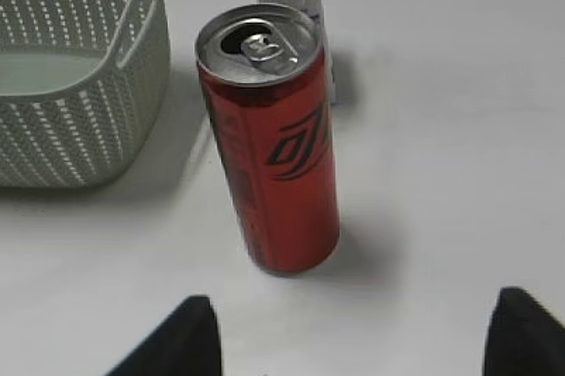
Operator: If the jaws kept going straight ahead, would they pass within 2 cm of the can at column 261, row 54? Answer yes or no.
Robot: no
Operator: How much further along its pointing direction must the tool tip go to reach the level of the can?
Robot: Still 18.6 cm.
